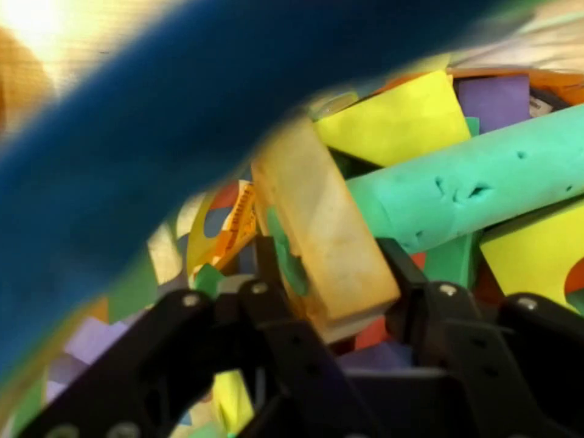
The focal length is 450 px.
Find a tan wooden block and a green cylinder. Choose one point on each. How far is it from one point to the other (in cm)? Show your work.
Tan wooden block: pixel (321, 194), depth ≈ 15.8 cm
Green cylinder: pixel (494, 177), depth ≈ 16.7 cm
Gap across the image ≈ 6.7 cm
Depth gap = 16.7 - 15.8 = 0.9 cm
Straight-line distance = √(gap across the image² + depth gap²) = √(6.7² + 0.9²) = 6.8 cm
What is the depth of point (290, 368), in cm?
8.7
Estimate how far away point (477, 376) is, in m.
0.085
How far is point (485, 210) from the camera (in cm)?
17.0
